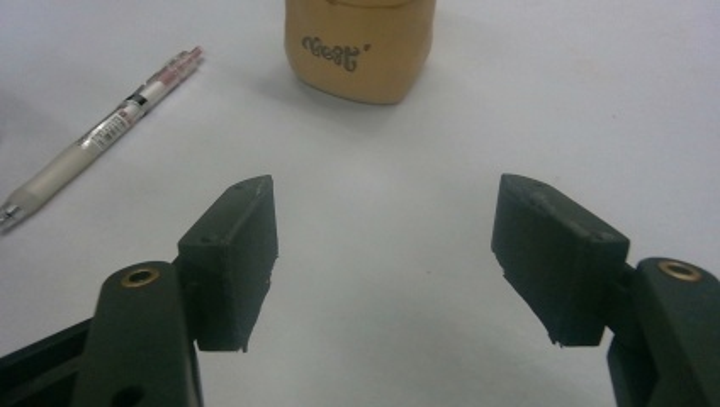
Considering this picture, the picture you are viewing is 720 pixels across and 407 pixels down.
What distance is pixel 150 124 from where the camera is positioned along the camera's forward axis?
0.208 m

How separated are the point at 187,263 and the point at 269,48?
8.28 inches

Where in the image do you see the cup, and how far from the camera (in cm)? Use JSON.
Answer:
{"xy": [360, 46], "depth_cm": 17.7}

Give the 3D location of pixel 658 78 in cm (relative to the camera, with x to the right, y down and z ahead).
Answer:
(17.9, -7.5, 21.9)

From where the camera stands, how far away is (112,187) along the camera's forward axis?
184mm

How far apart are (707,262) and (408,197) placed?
12.8 centimetres

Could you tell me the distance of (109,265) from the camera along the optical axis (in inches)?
6.28

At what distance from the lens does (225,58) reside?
0.240 m

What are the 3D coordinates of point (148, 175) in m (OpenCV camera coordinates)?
(-0.107, -0.014, 0.187)

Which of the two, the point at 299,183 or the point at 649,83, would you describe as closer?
the point at 299,183

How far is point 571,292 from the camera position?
0.073 meters

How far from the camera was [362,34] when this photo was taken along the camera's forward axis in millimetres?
173

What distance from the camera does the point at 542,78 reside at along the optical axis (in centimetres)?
22.1

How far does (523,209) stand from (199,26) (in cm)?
26.5

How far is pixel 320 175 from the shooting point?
0.185 meters

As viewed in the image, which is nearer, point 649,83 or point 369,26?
point 369,26

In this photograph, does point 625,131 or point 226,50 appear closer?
point 625,131

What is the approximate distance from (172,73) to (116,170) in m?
0.070
